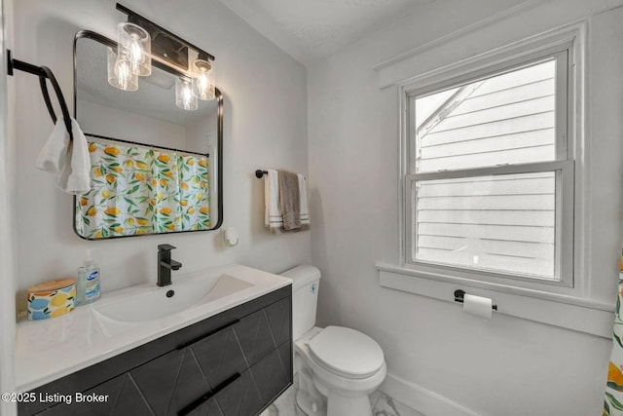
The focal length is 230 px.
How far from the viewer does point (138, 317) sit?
33.9 inches

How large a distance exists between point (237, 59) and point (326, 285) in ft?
5.22

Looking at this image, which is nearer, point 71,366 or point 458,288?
point 71,366

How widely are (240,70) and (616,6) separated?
1640 mm

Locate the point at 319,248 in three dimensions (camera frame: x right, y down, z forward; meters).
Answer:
(0.06, 0.32, 1.78)

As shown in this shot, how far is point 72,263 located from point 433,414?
1.86m

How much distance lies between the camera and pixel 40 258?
0.74 meters

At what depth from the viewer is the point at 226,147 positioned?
127 centimetres

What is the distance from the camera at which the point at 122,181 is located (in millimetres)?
932

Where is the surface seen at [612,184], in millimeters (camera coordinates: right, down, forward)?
(1166, -90, 892)

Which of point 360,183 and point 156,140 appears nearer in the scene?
point 156,140

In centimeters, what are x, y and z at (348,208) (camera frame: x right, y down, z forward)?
(26, 0, 161)

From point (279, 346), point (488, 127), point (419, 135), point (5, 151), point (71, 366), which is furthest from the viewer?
point (419, 135)

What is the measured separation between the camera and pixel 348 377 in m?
1.09

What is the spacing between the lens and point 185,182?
1.12 m

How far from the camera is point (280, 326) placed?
1008mm

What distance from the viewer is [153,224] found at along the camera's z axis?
1009 mm

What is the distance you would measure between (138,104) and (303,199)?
1.01 metres

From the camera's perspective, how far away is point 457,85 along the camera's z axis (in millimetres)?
1255

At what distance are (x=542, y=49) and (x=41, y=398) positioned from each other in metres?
2.01

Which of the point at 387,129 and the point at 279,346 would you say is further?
the point at 387,129

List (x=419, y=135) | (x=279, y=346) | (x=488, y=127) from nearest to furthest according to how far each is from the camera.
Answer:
(x=279, y=346)
(x=488, y=127)
(x=419, y=135)

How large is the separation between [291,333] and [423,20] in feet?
5.87
